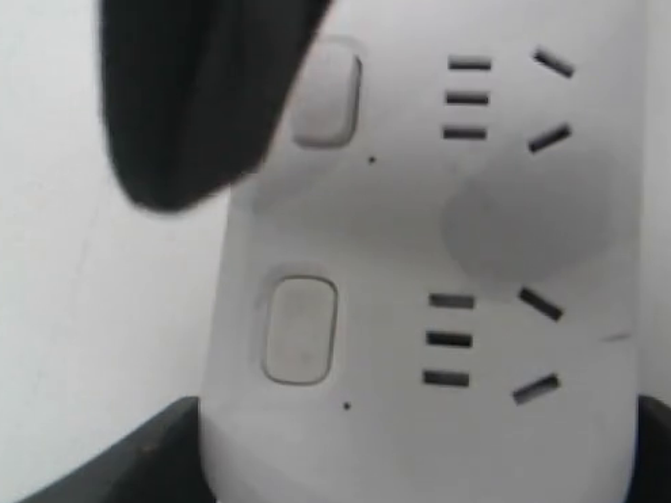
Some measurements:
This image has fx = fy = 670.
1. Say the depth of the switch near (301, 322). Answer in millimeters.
109 millimeters
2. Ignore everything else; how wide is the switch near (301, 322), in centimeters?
1.1 centimeters
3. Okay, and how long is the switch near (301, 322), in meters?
0.018 meters
